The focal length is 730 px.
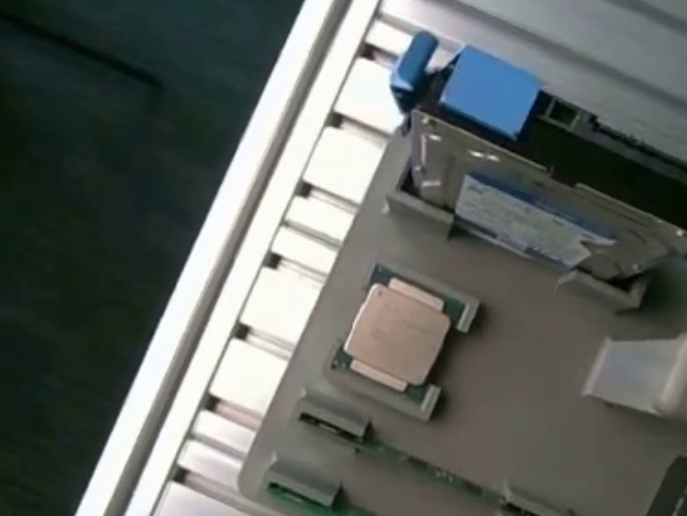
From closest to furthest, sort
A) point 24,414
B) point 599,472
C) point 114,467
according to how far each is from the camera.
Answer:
1. point 599,472
2. point 114,467
3. point 24,414

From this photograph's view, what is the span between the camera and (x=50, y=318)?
128.8 centimetres

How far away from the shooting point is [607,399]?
0.311 metres

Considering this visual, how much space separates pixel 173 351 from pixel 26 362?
101.3 cm

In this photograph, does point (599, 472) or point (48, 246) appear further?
point (48, 246)

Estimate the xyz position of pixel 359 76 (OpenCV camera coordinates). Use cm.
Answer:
(0.9, -9.4, 38.9)

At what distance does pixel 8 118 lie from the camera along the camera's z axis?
1.351 metres

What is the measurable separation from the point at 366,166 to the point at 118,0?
44.32 inches

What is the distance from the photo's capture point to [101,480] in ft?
1.241

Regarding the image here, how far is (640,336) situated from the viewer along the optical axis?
349 millimetres

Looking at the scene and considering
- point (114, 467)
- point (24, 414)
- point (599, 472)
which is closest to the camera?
point (599, 472)

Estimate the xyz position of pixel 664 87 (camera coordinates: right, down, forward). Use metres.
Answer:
(0.170, -0.091, 0.374)

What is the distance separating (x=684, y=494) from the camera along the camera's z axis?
0.292 m

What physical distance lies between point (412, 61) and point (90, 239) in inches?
46.16

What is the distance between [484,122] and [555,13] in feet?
0.668

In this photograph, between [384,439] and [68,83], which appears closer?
[384,439]

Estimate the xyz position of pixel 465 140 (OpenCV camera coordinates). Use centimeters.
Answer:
(3.8, -3.6, 22.7)

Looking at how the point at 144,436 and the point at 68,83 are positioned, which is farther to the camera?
the point at 68,83

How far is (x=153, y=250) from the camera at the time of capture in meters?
1.281

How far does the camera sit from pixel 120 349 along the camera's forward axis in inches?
49.75

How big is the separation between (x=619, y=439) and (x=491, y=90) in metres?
0.211

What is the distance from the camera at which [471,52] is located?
219 mm
